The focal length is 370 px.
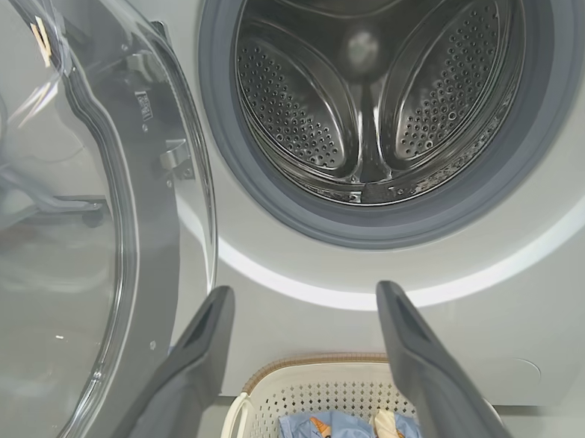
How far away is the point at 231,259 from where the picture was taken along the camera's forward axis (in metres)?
0.434

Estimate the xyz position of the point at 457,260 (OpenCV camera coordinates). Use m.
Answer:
(0.187, 0.048, 0.419)

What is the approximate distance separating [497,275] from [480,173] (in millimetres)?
121

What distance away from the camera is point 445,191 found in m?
0.395

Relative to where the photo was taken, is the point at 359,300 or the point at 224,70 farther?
the point at 359,300

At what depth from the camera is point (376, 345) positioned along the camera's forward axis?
476mm

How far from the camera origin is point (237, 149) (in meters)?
0.373

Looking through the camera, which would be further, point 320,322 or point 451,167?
point 320,322

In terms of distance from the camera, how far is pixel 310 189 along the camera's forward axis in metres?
0.422

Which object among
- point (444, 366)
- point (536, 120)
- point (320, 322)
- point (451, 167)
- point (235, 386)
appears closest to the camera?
point (444, 366)

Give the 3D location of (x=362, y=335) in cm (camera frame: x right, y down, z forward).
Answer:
(8.9, 14.9, 47.1)

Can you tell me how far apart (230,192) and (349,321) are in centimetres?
21.6

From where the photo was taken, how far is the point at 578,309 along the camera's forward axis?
0.415 m

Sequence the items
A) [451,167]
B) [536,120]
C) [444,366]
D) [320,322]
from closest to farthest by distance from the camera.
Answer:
[444,366], [536,120], [451,167], [320,322]

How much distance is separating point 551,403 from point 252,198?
510mm

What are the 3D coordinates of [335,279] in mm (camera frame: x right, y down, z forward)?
(52, 74, 450)

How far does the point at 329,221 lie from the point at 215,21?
223 millimetres

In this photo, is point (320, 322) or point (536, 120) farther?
point (320, 322)

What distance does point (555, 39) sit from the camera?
29.3 centimetres

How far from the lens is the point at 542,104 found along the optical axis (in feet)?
1.058

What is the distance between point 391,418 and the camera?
492 millimetres

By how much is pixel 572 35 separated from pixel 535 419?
517 millimetres

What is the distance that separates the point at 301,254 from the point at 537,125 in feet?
0.880
